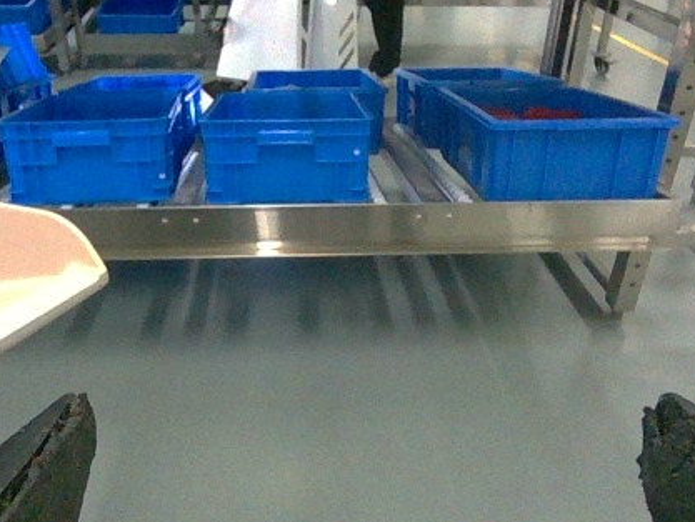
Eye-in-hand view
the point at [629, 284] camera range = 1573 millimetres
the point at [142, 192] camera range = 1297 millimetres
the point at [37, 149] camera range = 1227 millimetres
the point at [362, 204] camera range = 1258 millimetres
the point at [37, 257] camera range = 286 millimetres
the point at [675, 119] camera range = 1295 millimetres
